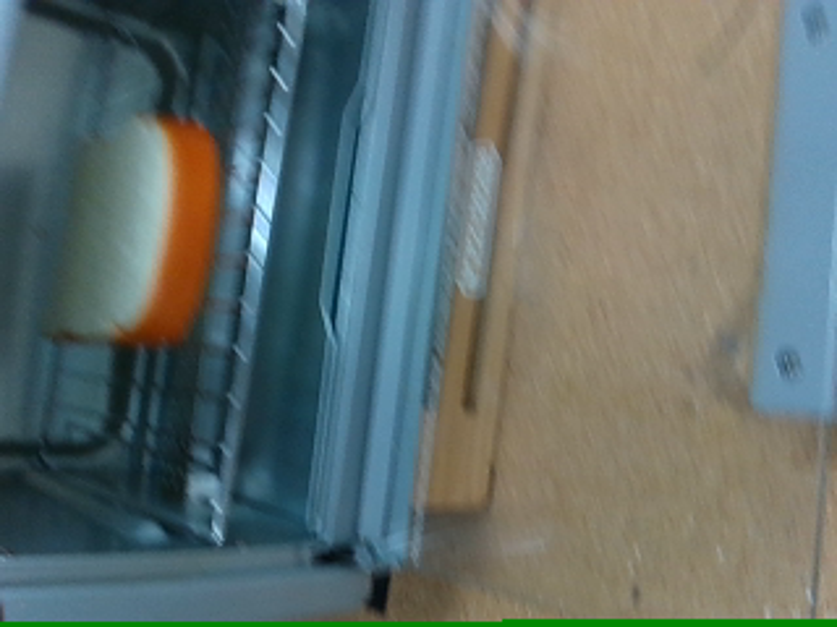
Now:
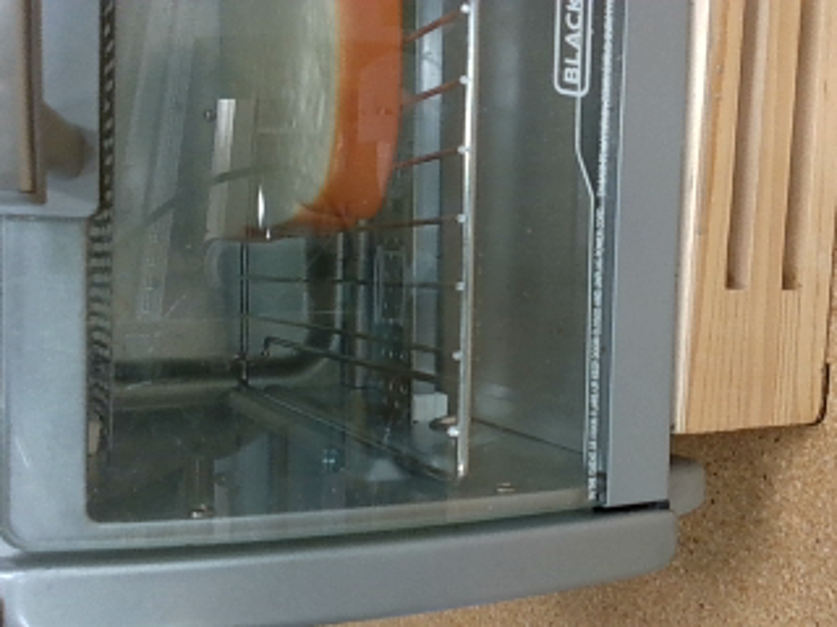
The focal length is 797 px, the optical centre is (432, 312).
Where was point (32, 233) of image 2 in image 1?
out of view
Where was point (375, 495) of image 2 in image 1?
[140, 550]
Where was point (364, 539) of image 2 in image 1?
[128, 581]
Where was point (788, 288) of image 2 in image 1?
[469, 410]
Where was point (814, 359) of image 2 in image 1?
[484, 461]
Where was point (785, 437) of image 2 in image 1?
[466, 523]
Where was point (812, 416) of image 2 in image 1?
[482, 504]
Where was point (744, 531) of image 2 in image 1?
[438, 592]
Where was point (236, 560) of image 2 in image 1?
[27, 591]
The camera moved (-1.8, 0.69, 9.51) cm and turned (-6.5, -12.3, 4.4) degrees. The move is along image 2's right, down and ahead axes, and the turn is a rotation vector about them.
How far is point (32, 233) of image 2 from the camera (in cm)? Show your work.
In image 1: out of view, so can't triangulate
Depth by eye: about 17.6 cm
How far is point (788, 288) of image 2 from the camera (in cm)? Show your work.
In image 1: (469, 410)
Lens distortion: small
With the camera's turn undone = (469, 410) rotated by (6.5, 12.3, -4.4) degrees = (648, 311)
Disparity in x = 648 - 788 = -140 px
Pixels from centre = 648 - 432 = 216 px
Depth = (focal length * move right - pixels from centre * move ahead) / disparity = (797 * (-1.8) - 216 * 9.51) / (-140) = (-1434.6 - 2054.16) / (-140) = -3488.76 / (-140) = 24.9 cm
